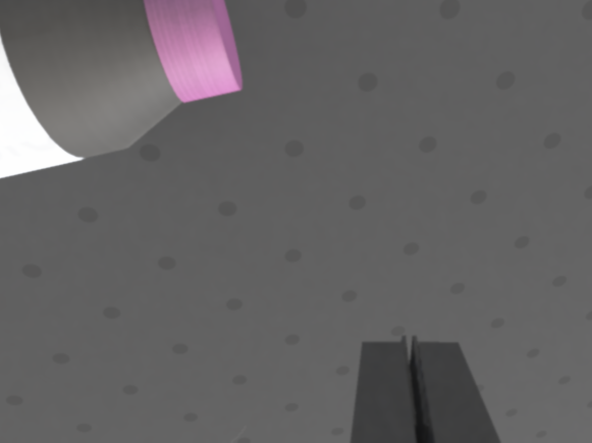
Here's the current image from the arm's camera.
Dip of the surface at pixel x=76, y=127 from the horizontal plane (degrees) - 21°
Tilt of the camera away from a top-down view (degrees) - 37°
